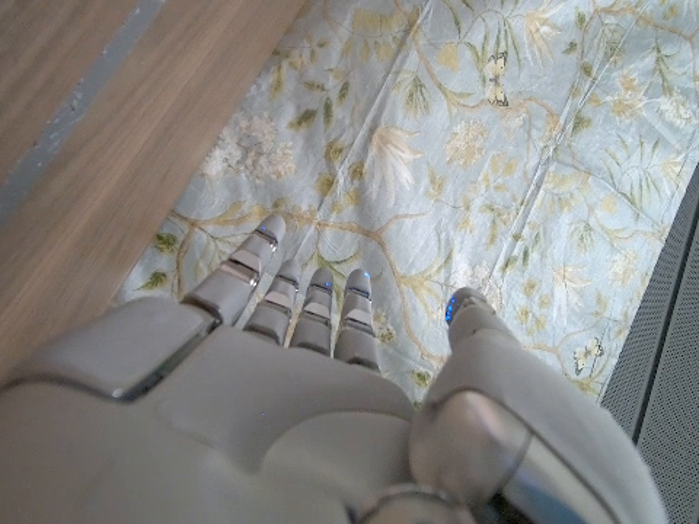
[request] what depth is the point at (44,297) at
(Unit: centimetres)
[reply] 24.1 cm
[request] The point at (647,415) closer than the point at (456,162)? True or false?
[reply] false
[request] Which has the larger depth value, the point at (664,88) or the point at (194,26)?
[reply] the point at (664,88)
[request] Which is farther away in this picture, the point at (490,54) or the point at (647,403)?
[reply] the point at (647,403)
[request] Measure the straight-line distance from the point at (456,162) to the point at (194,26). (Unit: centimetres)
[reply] 42.6 cm
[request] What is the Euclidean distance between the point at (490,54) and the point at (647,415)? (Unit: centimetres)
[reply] 130.2 cm
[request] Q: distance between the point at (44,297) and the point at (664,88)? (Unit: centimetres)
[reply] 106.2 cm
